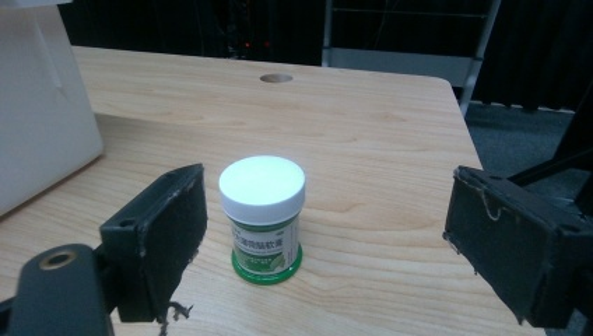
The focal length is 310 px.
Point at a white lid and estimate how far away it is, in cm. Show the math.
Pixel: (262, 179)
Opposite edges: (221, 190), (304, 190)
Apparent size = 304 - 221 = 83 px
Real size ≈ 3.6 cm
Distance = focal length × real size / apparent size = 310 × 3.6 / 83 = 13.4 cm
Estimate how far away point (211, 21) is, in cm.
174.5
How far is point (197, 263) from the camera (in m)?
0.167
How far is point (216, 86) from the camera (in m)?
0.424
